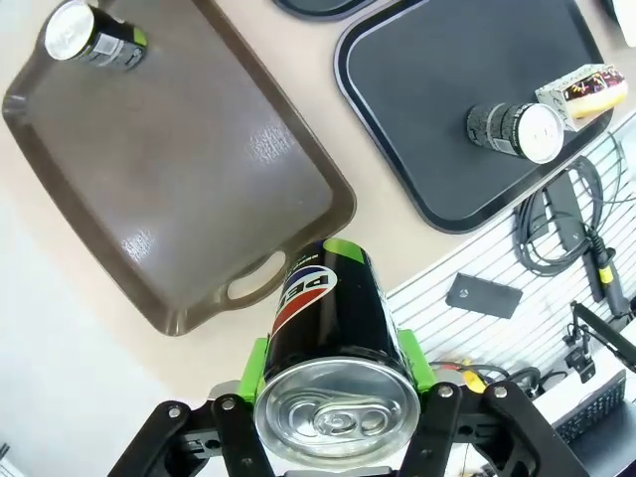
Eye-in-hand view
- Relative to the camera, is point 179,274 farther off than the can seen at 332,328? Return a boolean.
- true
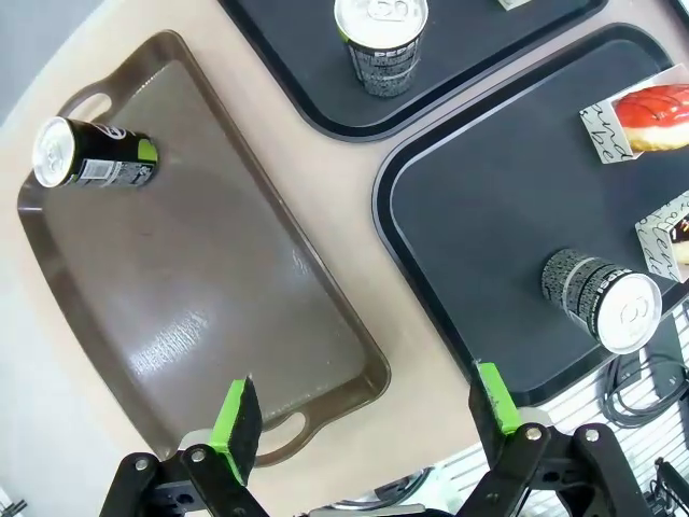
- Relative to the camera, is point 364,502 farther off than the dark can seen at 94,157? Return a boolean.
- true
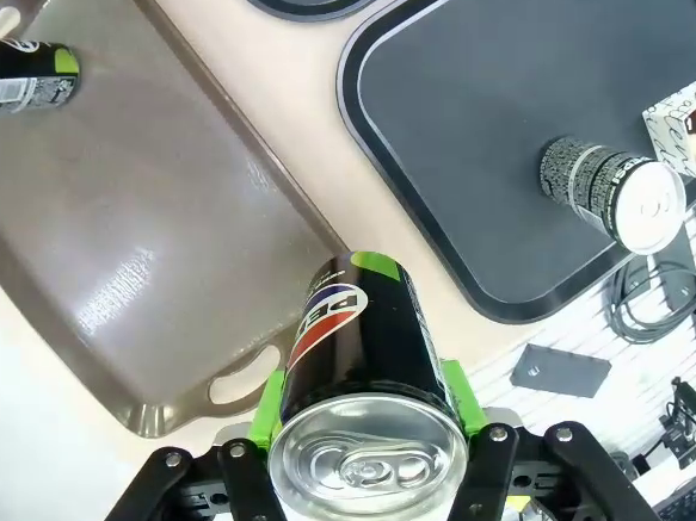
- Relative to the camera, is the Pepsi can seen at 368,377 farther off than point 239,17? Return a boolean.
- false
